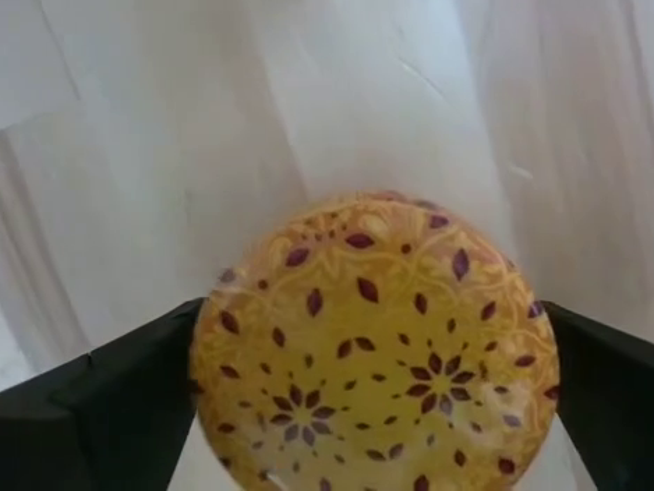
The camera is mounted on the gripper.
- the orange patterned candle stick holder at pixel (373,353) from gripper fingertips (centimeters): 3.5
